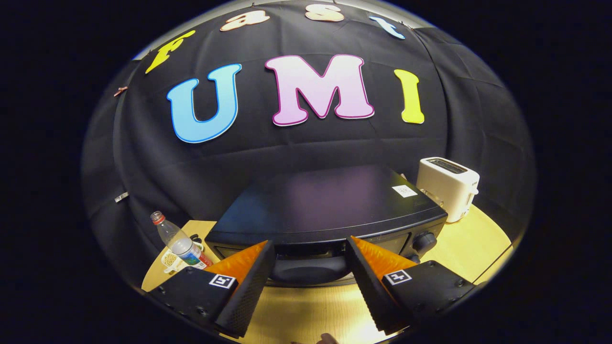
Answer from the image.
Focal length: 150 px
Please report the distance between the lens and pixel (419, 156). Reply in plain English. From the viewpoint of this photo, pixel (419, 156) is 603 mm away.
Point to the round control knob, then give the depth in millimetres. (423, 241), 141 mm
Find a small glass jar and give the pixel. There isn't a small glass jar in this view.
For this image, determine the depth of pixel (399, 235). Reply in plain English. Pixel (399, 235) lies at roughly 145 mm from the camera.
